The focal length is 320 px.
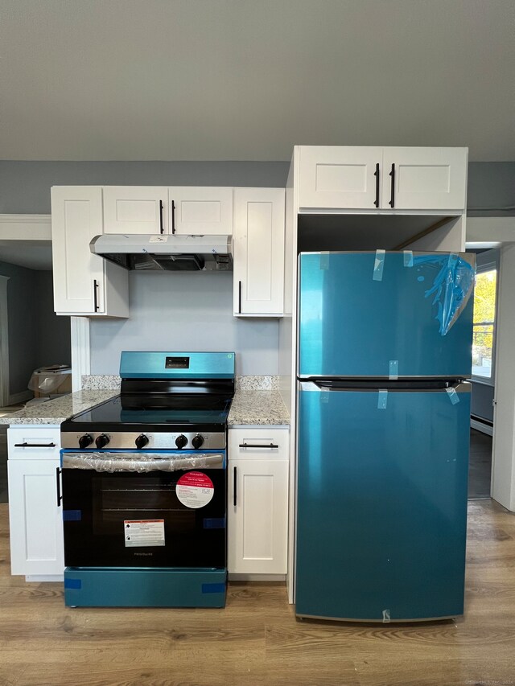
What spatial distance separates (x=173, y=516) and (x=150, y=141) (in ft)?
7.71

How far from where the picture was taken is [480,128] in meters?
2.08

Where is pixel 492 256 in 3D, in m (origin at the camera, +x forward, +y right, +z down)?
(4.48, 3.26, -1.20)

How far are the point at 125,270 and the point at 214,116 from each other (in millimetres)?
1184

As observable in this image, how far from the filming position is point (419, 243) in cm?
199

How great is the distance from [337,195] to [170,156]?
1.46 meters

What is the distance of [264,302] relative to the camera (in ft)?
6.89

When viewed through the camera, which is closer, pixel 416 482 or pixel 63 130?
pixel 416 482

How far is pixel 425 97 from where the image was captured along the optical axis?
71.7 inches

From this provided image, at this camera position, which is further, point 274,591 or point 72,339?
point 72,339

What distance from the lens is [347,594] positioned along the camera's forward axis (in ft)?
5.13

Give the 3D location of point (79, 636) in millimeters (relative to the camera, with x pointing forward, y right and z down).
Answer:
(1547, -855, 1409)

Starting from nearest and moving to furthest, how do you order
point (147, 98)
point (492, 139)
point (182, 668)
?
1. point (182, 668)
2. point (147, 98)
3. point (492, 139)

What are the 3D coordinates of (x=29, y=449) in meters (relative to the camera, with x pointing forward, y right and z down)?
(1.73, -1.22, 0.57)

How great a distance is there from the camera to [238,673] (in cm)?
138

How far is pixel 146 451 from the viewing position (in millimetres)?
1637

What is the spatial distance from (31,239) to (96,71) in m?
1.31

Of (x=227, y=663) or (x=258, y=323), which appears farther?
(x=258, y=323)

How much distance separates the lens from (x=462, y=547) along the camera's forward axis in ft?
5.11

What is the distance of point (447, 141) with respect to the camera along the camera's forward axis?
2.23 metres

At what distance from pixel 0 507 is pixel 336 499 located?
2723mm

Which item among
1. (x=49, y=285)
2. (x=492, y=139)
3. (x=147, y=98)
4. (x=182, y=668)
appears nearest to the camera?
(x=182, y=668)

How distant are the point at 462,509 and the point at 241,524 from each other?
3.63ft
